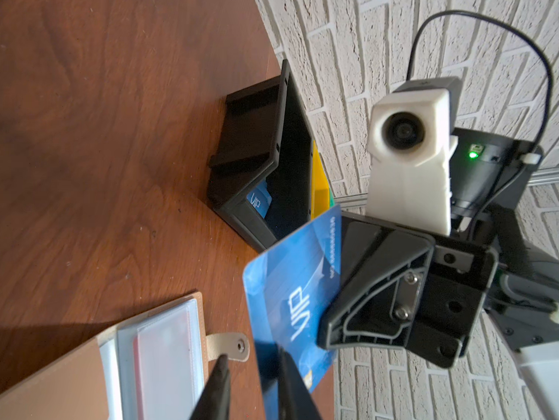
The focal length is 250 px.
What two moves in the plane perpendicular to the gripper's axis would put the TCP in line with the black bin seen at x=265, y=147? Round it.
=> 1 centimetre to the right, 4 centimetres up
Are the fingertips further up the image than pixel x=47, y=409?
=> yes
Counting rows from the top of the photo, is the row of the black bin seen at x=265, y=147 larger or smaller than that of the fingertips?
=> smaller
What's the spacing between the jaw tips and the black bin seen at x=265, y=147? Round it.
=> 18 centimetres
